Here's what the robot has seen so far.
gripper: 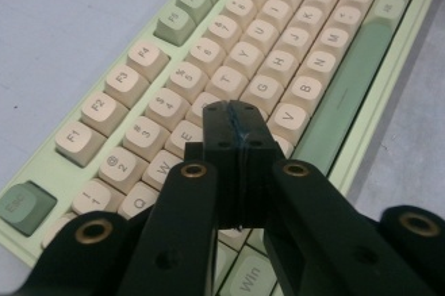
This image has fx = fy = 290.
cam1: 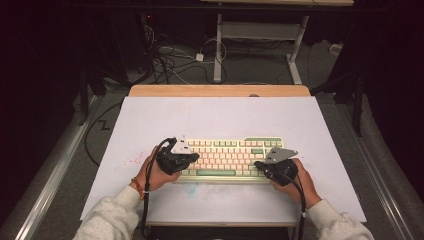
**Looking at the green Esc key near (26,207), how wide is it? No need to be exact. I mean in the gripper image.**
Looks like 19 mm.

